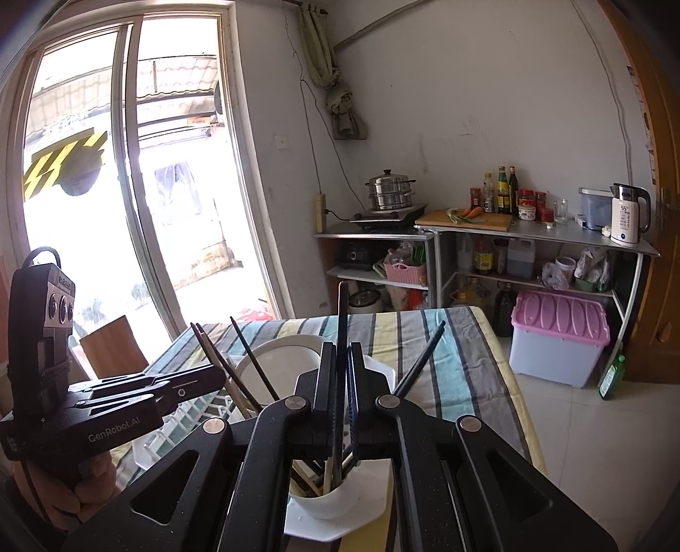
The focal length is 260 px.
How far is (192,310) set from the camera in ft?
8.844

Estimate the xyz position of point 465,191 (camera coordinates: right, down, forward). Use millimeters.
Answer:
(740, -544, 1328)

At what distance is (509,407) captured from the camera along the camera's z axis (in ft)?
0.867

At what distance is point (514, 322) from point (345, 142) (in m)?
1.514

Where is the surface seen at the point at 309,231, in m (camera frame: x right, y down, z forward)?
(-0.173, -0.320, 1.541)

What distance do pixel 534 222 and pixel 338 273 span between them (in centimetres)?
117.3

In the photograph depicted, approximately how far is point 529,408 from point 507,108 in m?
1.516

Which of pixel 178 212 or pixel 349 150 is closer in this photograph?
pixel 349 150

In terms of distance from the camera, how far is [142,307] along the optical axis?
3.394 ft

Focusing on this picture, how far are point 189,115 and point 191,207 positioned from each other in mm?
1156

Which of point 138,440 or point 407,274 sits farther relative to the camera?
point 407,274

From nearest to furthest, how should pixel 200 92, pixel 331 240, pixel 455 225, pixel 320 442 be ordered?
pixel 320 442 < pixel 455 225 < pixel 331 240 < pixel 200 92

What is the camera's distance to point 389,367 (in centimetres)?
37.8

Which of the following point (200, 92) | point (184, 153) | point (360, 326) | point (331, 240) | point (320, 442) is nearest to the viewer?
point (320, 442)

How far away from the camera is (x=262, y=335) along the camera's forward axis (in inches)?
22.00

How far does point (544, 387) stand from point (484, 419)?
109.3 cm

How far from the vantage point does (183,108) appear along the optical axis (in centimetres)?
212.7

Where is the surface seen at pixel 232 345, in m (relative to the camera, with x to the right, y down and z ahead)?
(-0.236, 0.134, 0.543)

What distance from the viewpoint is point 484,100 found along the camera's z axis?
3.293 ft

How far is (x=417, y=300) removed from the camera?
152.5cm

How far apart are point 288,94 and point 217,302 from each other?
2242 millimetres

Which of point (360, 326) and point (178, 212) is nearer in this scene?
point (360, 326)

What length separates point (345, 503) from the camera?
0.181m
